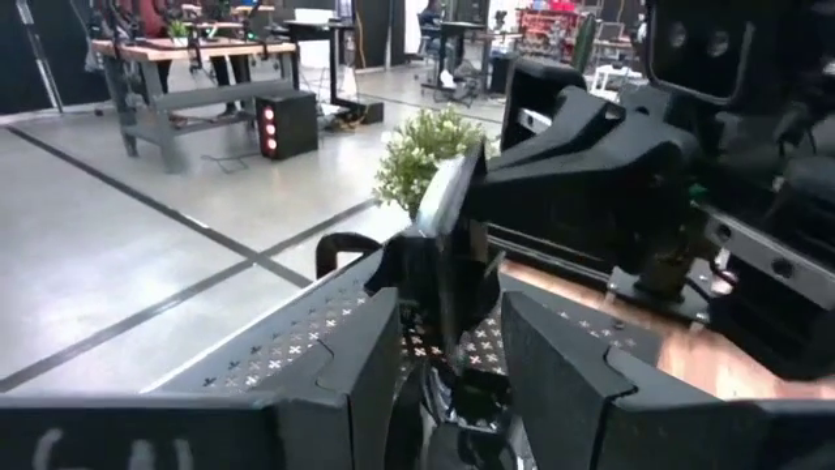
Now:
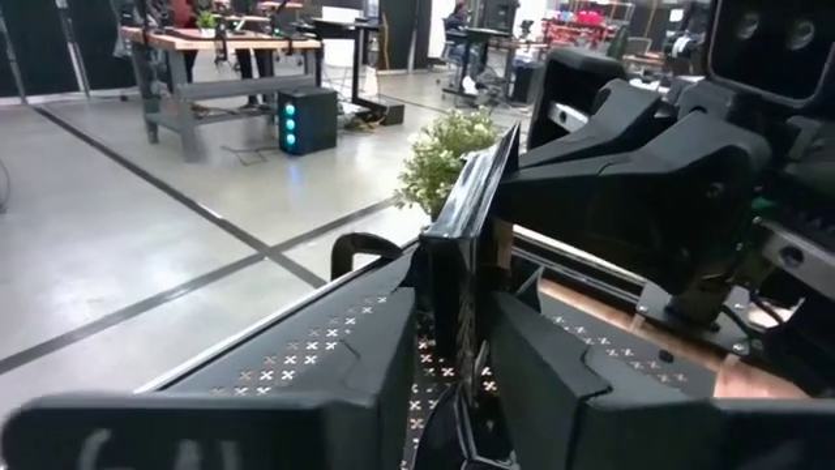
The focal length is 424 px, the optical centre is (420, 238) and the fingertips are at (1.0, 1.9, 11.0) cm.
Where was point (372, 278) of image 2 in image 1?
[351, 275]
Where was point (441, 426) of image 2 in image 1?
[415, 393]
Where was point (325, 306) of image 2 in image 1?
[309, 303]
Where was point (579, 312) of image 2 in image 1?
[555, 296]
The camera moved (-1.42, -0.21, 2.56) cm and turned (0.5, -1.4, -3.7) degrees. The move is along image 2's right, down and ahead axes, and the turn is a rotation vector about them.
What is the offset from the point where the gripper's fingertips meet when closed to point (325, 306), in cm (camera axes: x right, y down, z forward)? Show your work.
In image 1: (309, 303)
Lens distortion: small
Corrected for the turn = (309, 303) rotated by (-0.5, 1.4, 3.7) degrees = (316, 299)
Shift in x = 316 - 325 = -9 px, too small to triangulate
Depth ≈ 28.8 cm
Right of the camera = (x - centre x) · depth / focal length = (325 - 420) · 28.8 / 424 = -6.5 cm
Down from the camera = (y - centre y) · depth / focal length = (306 - 238) · 28.8 / 424 = 4.6 cm
Offset = (right, down, depth) - fingertips = (-6.5, 4.6, 28.8) - (1.0, 1.9, 11.0) = (-7.5, 2.7, 17.8) cm
Between the fingers? no
